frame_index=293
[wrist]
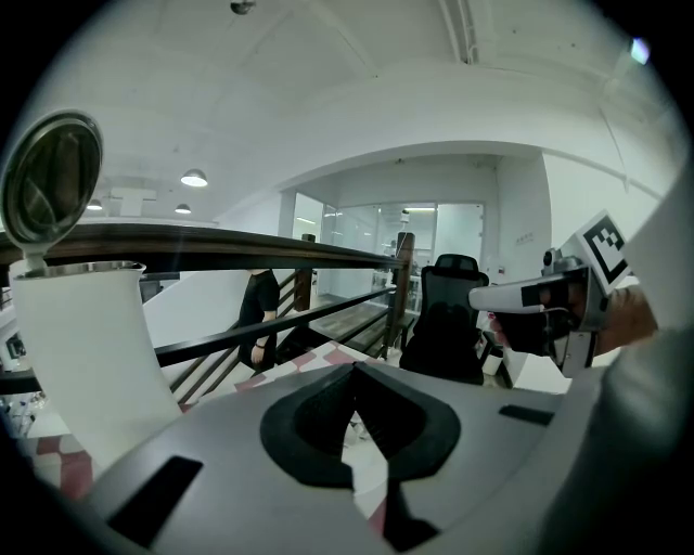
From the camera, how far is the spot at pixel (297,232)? 3.64 metres
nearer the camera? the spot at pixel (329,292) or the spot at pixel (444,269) the spot at pixel (444,269)
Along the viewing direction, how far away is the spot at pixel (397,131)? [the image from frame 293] 1.29 metres
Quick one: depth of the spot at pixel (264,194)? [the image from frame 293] 2.85 metres
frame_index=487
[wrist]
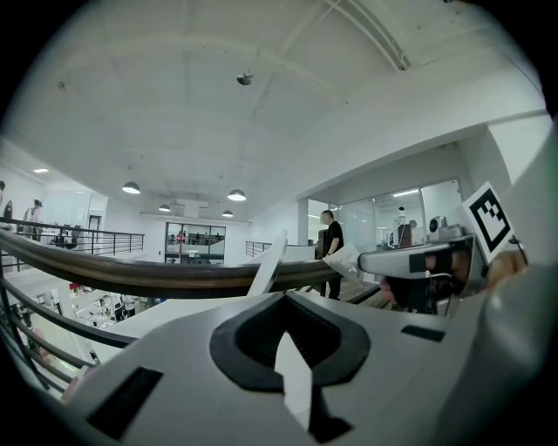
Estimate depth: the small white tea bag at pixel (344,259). 0.16 metres
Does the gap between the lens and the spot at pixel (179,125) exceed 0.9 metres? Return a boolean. true
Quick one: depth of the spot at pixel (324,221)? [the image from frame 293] 4.05 metres
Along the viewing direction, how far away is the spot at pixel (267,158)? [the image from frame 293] 2.50 metres
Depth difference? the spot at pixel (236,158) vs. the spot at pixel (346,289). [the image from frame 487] 0.86 metres
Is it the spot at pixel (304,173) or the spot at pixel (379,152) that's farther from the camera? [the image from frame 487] the spot at pixel (304,173)
